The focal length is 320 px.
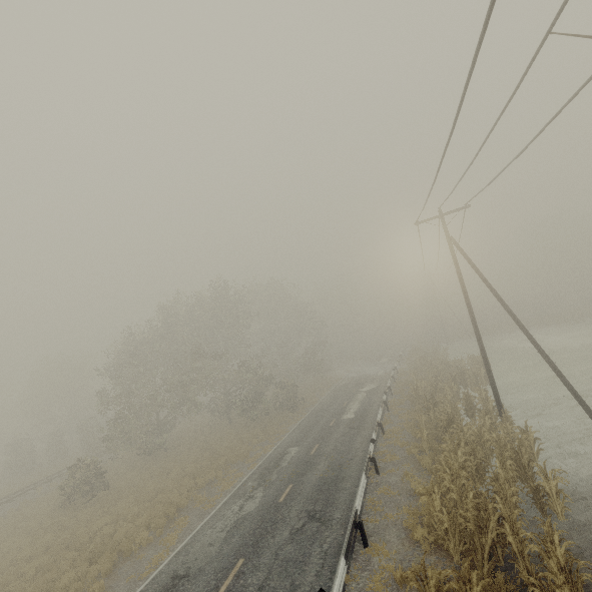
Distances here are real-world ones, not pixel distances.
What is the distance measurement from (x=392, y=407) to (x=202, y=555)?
17.5 meters

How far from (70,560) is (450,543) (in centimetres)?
1588

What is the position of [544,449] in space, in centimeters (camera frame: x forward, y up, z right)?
(1443, -695, 1119)

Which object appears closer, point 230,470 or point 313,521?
point 313,521

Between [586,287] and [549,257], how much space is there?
772 centimetres

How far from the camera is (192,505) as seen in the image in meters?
17.3

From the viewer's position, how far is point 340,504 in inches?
521

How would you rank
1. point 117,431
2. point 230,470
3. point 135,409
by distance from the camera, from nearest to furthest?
point 230,470
point 135,409
point 117,431

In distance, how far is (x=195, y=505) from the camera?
55.8 feet

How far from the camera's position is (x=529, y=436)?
42.5ft

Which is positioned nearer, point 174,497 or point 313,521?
point 313,521

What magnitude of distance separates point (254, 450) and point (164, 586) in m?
13.1

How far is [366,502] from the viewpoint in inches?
519

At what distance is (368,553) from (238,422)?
25.5 meters

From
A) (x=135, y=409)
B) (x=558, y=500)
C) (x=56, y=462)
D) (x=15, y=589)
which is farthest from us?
(x=56, y=462)

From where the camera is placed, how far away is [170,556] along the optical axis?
12.7 meters

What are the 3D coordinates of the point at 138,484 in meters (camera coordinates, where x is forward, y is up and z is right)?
(21.68, -12.91, -10.75)

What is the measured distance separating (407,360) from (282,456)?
32098 mm

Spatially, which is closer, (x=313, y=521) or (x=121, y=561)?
(x=313, y=521)
